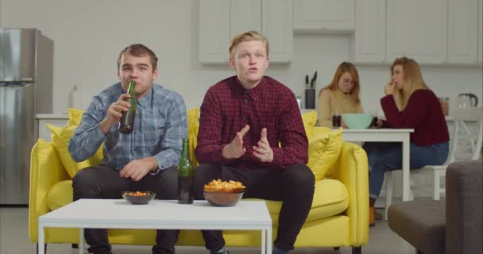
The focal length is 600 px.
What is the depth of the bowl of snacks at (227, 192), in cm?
199.6
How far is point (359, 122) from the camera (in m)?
3.908
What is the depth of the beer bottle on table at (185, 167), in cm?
213.7
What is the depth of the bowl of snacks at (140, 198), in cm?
202.5
